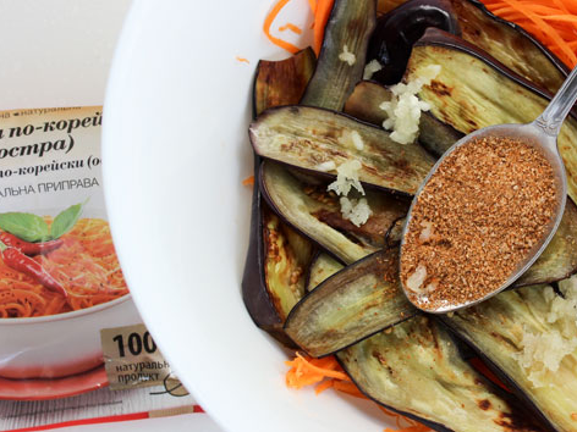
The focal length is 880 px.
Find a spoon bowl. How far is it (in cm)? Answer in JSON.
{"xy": [556, 208], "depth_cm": 29.4}
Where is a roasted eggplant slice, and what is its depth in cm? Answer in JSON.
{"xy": [386, 299], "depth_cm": 28.9}
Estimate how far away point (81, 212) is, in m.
0.351
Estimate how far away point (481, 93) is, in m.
0.301
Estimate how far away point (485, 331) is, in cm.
29.3
